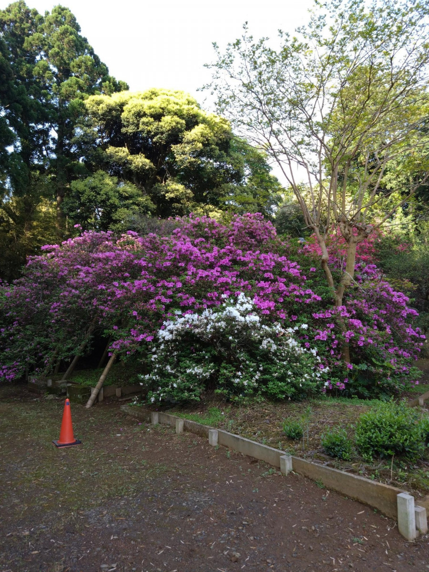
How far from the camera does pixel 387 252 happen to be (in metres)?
10.2

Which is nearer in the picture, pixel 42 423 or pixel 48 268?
pixel 42 423

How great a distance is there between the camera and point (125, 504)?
110 inches

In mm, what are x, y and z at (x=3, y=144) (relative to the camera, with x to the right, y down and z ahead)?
(-6275, -4210, 10852)

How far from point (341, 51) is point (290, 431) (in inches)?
244

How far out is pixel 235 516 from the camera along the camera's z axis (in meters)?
2.59

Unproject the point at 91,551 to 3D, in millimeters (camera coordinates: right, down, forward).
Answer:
(-756, 1627, 2242)

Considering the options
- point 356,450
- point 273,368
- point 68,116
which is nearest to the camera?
point 356,450

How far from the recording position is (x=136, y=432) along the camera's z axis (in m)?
4.61

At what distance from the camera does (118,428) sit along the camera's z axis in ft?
15.9

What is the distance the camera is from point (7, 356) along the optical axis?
7.48 m

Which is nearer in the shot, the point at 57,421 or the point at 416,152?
the point at 57,421

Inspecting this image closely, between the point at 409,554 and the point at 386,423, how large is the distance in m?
0.96

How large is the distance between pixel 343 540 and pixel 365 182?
5.98m

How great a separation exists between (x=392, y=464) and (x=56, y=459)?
319 centimetres

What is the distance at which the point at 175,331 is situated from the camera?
188 inches

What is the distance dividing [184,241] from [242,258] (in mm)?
1005

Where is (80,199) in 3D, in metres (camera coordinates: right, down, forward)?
(-4.82, -3.11, 13.13)

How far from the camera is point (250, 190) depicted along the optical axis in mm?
13906

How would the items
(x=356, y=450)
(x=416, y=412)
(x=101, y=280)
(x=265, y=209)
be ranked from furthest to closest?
(x=265, y=209) → (x=101, y=280) → (x=416, y=412) → (x=356, y=450)

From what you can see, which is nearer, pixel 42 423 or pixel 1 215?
pixel 42 423

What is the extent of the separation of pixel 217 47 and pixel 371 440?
23.2 ft

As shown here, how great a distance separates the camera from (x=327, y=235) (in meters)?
7.12
